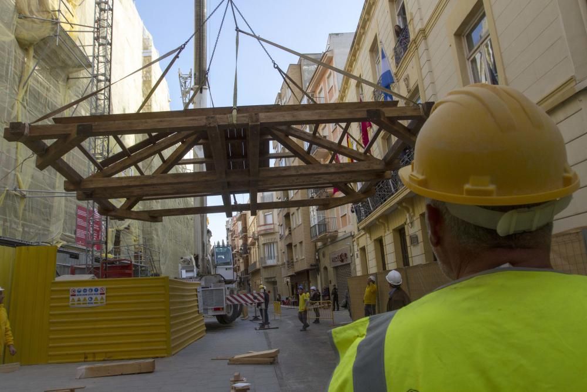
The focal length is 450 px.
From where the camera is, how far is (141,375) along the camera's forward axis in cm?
816

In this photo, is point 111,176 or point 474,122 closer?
point 474,122

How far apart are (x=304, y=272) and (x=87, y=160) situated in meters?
25.4

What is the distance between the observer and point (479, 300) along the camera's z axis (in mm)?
909

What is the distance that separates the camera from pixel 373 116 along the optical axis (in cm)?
548

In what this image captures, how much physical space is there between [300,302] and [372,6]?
11259 mm

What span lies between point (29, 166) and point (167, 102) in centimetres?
2113

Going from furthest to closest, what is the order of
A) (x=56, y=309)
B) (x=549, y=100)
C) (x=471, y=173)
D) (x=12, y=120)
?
(x=12, y=120) > (x=56, y=309) > (x=549, y=100) > (x=471, y=173)

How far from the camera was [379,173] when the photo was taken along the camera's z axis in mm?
7062

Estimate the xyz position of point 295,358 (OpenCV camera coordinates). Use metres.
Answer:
(0.05, 3.59, 9.88)

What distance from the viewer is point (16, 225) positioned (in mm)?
13938

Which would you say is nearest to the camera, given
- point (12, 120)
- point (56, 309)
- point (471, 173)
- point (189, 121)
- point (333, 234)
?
point (471, 173)

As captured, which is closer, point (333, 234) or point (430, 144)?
point (430, 144)

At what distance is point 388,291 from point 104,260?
13246mm

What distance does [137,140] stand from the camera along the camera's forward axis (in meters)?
27.6

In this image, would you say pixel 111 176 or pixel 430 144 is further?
pixel 111 176

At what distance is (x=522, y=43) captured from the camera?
7.37m

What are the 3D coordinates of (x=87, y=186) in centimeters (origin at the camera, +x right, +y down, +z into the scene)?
(-296, -13, 642)

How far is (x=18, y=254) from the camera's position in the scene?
10.2 meters

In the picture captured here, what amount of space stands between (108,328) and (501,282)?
11.0 metres

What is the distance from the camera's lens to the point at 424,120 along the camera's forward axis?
5566 mm

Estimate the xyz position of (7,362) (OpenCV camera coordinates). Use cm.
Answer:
(-608, 354, 950)

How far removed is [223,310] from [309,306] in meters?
4.00
